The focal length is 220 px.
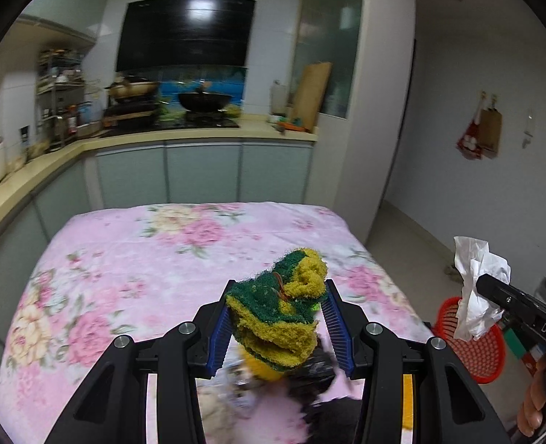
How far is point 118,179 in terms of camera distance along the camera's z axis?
87.3 cm

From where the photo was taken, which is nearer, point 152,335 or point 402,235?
point 152,335

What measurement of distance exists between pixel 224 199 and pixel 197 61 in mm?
903

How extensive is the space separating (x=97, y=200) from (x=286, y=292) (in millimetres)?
1192

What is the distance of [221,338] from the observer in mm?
80

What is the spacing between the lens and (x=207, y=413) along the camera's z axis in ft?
0.445

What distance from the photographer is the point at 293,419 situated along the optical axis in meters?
0.153

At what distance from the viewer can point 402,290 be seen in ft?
4.079

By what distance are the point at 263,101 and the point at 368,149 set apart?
2.878ft

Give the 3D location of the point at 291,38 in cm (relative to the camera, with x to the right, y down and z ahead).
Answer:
(12.1, -131.5, 120.2)

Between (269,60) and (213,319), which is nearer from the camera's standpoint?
(213,319)

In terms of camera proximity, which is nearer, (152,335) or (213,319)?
(213,319)

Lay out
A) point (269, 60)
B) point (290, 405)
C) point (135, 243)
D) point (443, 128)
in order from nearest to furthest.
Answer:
point (290, 405), point (135, 243), point (269, 60), point (443, 128)

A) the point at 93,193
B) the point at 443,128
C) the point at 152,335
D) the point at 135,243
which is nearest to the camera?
the point at 152,335

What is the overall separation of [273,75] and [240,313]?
1.642m

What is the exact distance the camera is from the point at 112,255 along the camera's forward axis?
0.999ft

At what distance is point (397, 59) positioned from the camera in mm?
704

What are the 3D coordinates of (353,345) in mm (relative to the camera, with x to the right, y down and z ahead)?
(28, 43, 66)

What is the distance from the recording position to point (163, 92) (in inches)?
46.01

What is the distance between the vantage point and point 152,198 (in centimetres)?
98.6

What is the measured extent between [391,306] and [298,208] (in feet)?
1.039

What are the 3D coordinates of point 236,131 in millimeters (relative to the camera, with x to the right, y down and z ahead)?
(-172, -418, 972)

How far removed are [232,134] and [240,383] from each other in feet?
3.252
